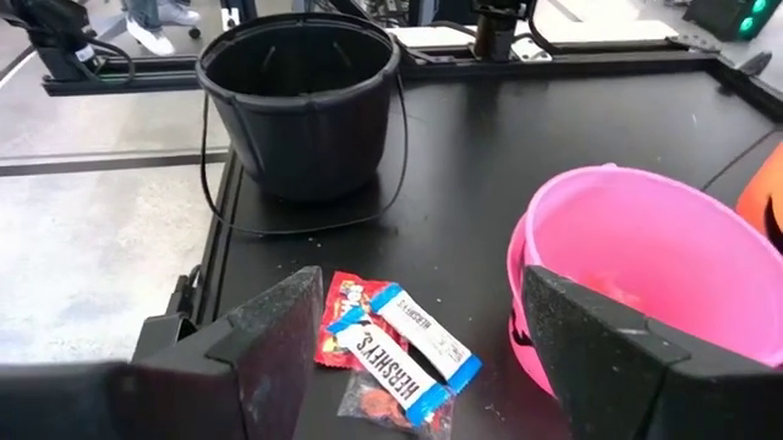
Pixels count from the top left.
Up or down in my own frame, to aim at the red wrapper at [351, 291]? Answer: down
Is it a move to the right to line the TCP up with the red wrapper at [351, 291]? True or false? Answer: False.
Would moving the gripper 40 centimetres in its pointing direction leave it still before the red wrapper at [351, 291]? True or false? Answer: False.
